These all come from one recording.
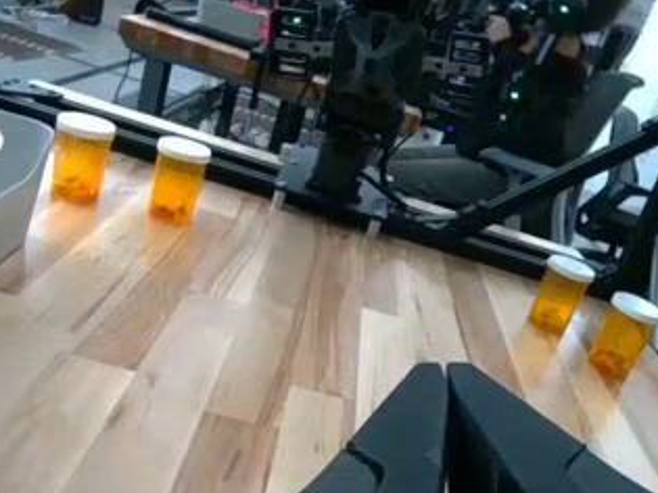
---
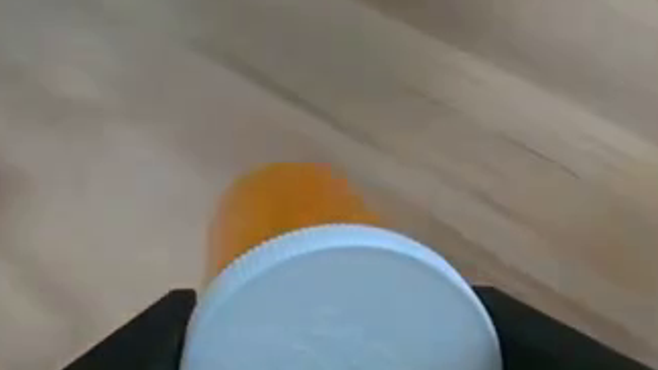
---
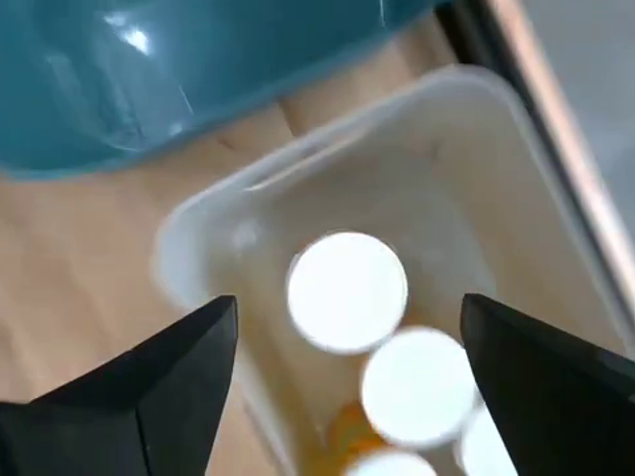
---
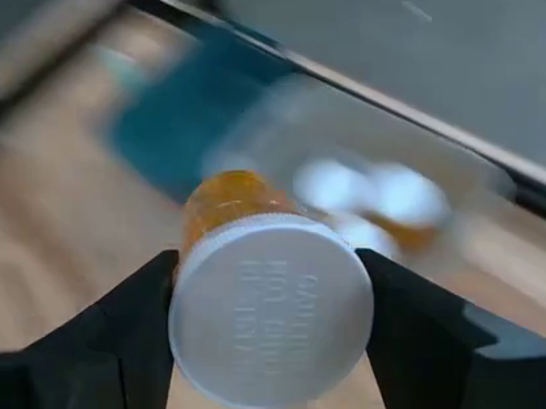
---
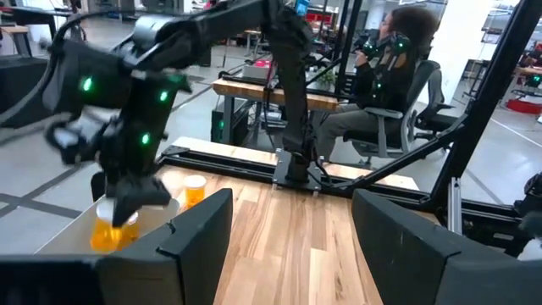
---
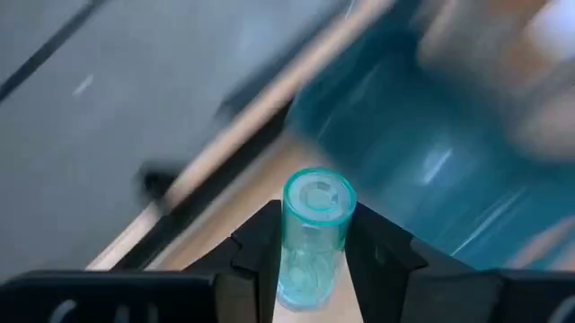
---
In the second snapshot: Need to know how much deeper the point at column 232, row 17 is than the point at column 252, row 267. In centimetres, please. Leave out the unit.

20.1

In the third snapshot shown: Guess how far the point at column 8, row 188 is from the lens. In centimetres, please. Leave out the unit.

21.2

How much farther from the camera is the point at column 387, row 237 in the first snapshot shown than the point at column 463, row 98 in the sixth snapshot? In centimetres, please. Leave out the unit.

48.3

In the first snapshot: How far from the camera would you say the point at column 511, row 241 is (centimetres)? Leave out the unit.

79.3

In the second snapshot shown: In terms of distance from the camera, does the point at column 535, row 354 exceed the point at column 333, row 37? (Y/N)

N.

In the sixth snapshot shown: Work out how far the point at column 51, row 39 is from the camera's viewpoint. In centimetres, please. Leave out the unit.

139.8

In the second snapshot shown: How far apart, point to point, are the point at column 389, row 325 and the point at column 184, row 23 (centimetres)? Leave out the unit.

23.6

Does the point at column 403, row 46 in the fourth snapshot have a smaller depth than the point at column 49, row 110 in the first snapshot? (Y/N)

N.

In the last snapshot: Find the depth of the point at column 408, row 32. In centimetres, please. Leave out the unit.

28.0

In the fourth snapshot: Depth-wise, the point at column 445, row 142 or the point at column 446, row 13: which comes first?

point at column 445, row 142

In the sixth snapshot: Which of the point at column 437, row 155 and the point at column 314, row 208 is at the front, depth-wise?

point at column 314, row 208

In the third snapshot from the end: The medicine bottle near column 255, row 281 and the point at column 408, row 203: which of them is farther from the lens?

point at column 408, row 203

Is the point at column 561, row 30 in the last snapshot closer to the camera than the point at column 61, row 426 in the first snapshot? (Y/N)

Y.

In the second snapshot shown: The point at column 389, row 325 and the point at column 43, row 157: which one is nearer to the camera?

point at column 389, row 325

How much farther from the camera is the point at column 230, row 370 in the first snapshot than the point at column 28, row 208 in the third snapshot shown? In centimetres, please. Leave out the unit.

21.8

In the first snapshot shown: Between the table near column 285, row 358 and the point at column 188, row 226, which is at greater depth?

point at column 188, row 226

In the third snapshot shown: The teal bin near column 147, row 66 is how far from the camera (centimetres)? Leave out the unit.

21.3

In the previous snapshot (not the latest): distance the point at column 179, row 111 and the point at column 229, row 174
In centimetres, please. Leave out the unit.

300.5

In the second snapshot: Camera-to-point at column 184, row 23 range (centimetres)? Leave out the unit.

29.0

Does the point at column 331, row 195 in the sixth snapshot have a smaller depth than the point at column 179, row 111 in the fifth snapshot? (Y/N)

Y.

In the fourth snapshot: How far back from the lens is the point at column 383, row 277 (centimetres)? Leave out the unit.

9.1

